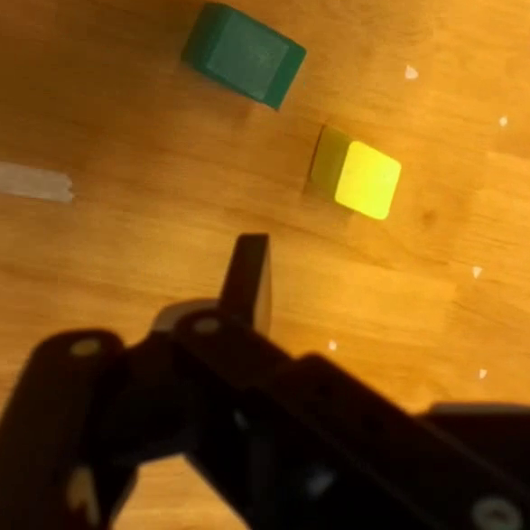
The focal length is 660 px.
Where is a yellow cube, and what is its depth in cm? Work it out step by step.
Position in the image: (354, 176)
Endpoints: (315, 155), (393, 194)
Apparent size = sqrt((393 - 315)**2 + (194 - 155)**2) = 87 px
True size ~ 4.2 cm
Depth = focal length * true size / apparent size = 660 * 4.2 / 87 = 31.9 cm
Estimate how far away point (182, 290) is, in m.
0.317
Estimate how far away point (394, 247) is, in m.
0.352
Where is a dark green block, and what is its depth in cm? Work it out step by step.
Position in the image: (237, 52)
Endpoints: (227, 85), (258, 22)
Apparent size = sqrt((258 - 227)**2 + (85 - 22)**2) = 70 px
True size ~ 2.7 cm
Depth = focal length * true size / apparent size = 660 * 2.7 / 70 = 25.5 cm
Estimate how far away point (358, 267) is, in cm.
34.9
